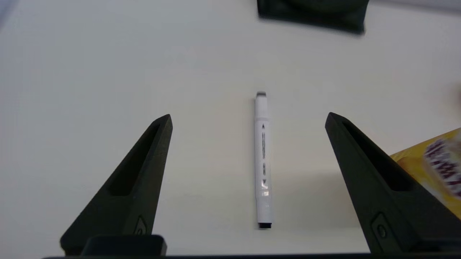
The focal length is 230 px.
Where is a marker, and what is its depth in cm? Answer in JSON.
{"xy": [263, 162], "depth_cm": 26.4}
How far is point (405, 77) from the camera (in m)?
0.341
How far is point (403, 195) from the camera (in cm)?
7.2
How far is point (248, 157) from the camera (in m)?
0.267
